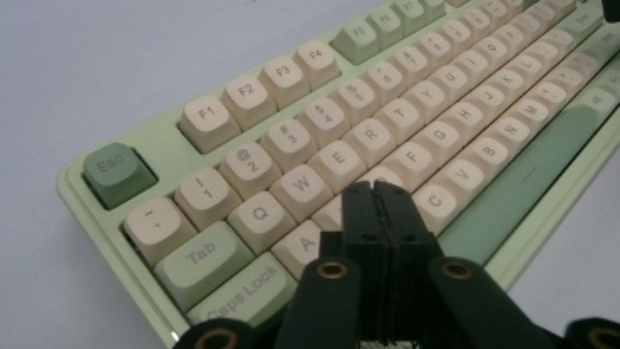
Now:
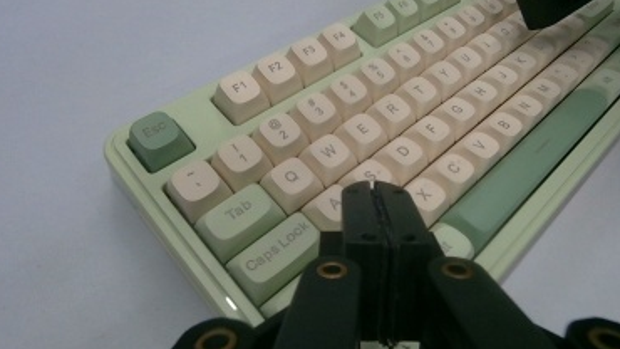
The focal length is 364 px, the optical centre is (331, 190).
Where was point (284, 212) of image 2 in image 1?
[252, 252]
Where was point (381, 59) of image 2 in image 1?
[360, 80]
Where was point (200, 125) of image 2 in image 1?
[163, 154]
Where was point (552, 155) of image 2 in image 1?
[538, 184]
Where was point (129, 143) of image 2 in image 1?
[85, 176]
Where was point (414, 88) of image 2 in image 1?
[395, 111]
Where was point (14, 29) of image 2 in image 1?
out of view
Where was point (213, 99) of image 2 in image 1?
[179, 126]
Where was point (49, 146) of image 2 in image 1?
[4, 172]
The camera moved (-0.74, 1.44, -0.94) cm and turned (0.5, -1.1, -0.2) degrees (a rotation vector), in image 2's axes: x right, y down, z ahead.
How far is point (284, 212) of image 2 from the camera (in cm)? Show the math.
Same point in image 1: (252, 252)
Lens distortion: small
Corrected for the turn = (252, 252) rotated by (-0.5, 1.1, 0.2) degrees = (259, 255)
Shift in y = 255 - 212 = 43 px
Pixels from centre = 255 - 190 = 65 px
Depth = (focal length × move down - pixels from centre × move ahead) / shift = (364 × 1.44 - 65 × (-0.94)) / 43 = (524.16 - (-61.1)) / 43 = 585.26 / 43 = 13.6 cm
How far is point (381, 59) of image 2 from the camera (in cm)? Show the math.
Same point in image 1: (360, 80)
Lens distortion: small
Corrected for the turn = (360, 80) rotated by (-0.5, 1.1, 0.2) degrees = (367, 83)
Shift in y = 83 - 59 = 24 px
Pixels from centre = 83 - 190 = -107 px
Depth = (focal length × move down - pixels from centre × move ahead) / shift = (364 × 1.44 - (-107) × (-0.94)) / 24 = (524.16 - 100.58) / 24 = 423.58 / 24 = 17.6 cm
